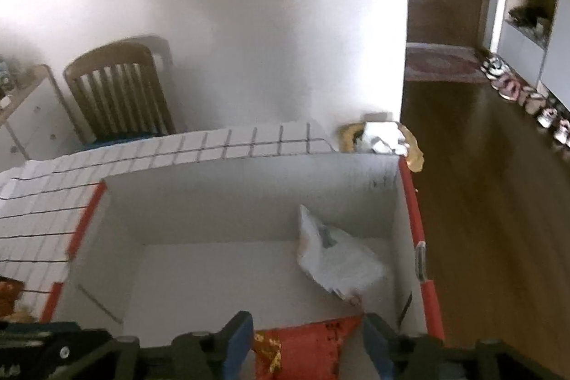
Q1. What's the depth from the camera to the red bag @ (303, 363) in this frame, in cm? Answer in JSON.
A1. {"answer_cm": 21.0}

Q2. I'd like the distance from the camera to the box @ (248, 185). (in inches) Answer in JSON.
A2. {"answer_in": 11.3}

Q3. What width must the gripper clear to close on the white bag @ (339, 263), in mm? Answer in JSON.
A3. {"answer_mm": 80}

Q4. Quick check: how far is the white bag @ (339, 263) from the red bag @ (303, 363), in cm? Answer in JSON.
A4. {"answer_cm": 9.8}

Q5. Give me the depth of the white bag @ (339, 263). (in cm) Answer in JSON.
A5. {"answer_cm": 28.1}

